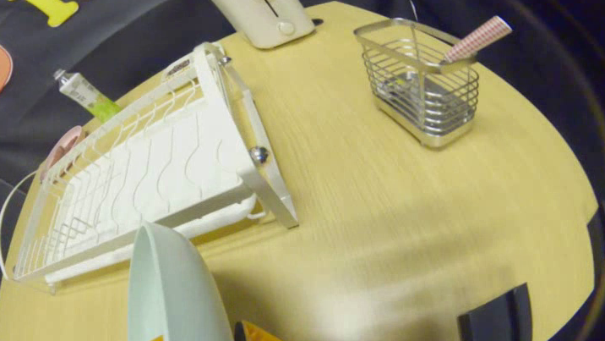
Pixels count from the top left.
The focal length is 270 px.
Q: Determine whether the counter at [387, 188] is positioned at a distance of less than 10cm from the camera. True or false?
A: False.
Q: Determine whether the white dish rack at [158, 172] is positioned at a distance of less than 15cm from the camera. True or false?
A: False.
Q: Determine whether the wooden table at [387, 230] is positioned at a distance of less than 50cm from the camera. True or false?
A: True.
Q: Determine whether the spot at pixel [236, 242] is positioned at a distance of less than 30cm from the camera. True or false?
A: True.
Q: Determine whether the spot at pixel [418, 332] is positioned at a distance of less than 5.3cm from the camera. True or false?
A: False.
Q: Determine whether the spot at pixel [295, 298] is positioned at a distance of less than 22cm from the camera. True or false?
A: True.
